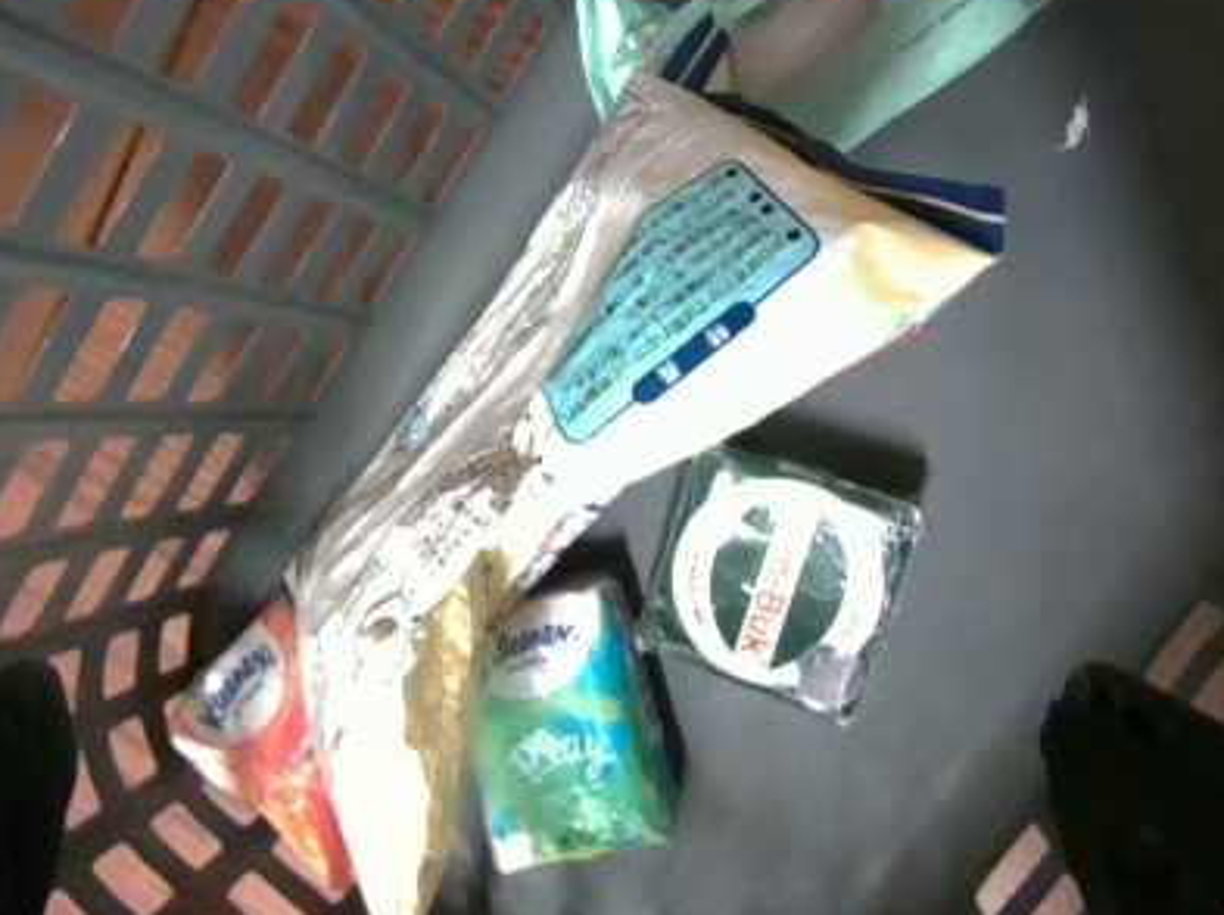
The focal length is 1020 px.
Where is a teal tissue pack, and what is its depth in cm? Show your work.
Pixel: (574, 742)
Edge pixels: (538, 592), (593, 857)
Size in pixels = sqrt((593 - 538)**2 + (857 - 592)**2) = 271 px
Real size ~ 7.5 cm
Depth = focal length * real size / size in pixels = 1020 * 7.5 / 271 = 28.2 cm
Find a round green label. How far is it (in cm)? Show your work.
Pixel: (789, 577)
Edge pixels: (662, 535), (888, 616)
Size in pixels = sqrt((888 - 662)**2 + (616 - 535)**2) = 240 px
Real size ~ 6.4 cm
Depth = focal length * real size / size in pixels = 1020 * 6.4 / 240 = 27.2 cm
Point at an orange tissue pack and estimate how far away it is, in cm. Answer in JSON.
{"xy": [278, 742], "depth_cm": 29.3}
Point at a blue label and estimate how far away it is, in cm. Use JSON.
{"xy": [636, 347], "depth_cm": 19.0}
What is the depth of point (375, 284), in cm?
29.2
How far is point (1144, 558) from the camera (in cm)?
27.4
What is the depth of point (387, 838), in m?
0.216
